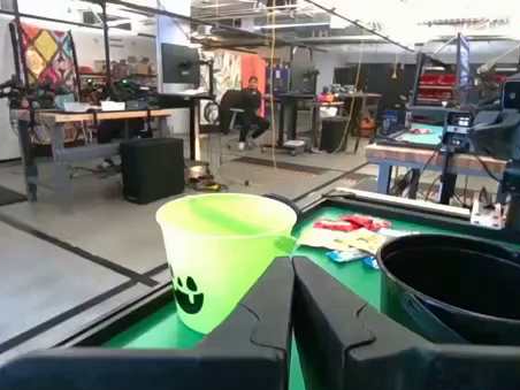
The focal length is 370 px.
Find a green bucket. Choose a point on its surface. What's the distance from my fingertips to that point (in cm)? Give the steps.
Where the fingertips would meet: pixel (294, 275), depth ≈ 11.0 cm
Green bucket: pixel (251, 237), depth ≈ 32.8 cm
Ahead = object depth − fingertip depth = 32.8 − 11.0 = 21.8 cm
Right of the fingertips ≈ -1.8 cm
Down from the fingertips ≈ 0.5 cm
Total distance = √(ahead² + right² + down²) = √(21.8² + (-1.8)² + 0.5²) = 21.9 cm
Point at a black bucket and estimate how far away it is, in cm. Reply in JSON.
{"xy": [479, 293], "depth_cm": 33.0}
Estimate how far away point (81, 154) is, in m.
3.322
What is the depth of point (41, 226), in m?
2.983
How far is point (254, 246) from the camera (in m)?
0.335
